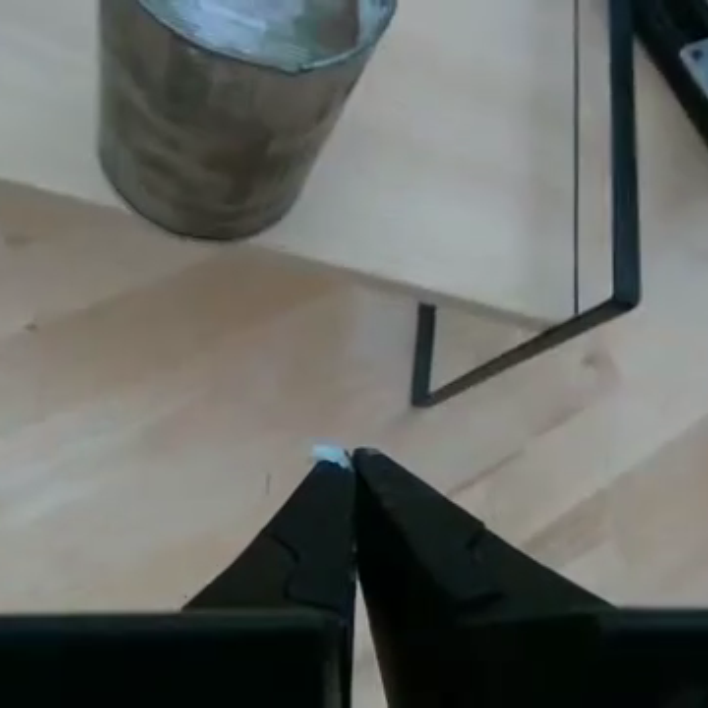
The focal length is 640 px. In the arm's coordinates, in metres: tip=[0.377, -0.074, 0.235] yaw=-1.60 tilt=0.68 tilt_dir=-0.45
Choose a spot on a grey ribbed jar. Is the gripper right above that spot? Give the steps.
Grey ribbed jar: pixel (231, 71)
Where the gripper would land: (160, 511)
Offset right in the image ≈ -0.016 m (as if seen from straight overhead; perspective puts the point's pixel right of the landing spot)
Offset up in the image ≈ 0.096 m
Image right, in the arm's axes = (cos(yaw), sin(yaw)) = (cos(-1.60), sin(-1.60)) = (-0.029, -1.000)
Image up, in the arm's axes = (-sin(yaw), cos(yaw)) = (1.000, -0.029)
Move = offset right * image right + offset up * image up = -0.016 * (-0.029, -1.000) + 0.096 * (1.000, -0.029) = (0.096, 0.013) m
New position = tip + move = (0.377, -0.074) + (0.096, 0.013) = (0.473, -0.061) m
Length of the move = sqrt(0.096^2 + 0.013^2) = 0.097 m
Lined up (within 0.02 m)? 0.097 >= 0.02, so no
